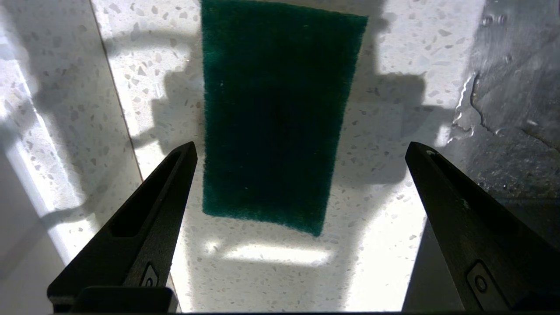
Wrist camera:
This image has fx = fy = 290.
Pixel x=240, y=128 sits 12cm from the camera.
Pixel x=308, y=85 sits 11cm from the camera.
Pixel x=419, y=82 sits 12cm from the camera.
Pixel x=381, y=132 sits 13cm from the camera.
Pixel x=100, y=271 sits 6cm from the camera.
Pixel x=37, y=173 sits 10cm from the camera.
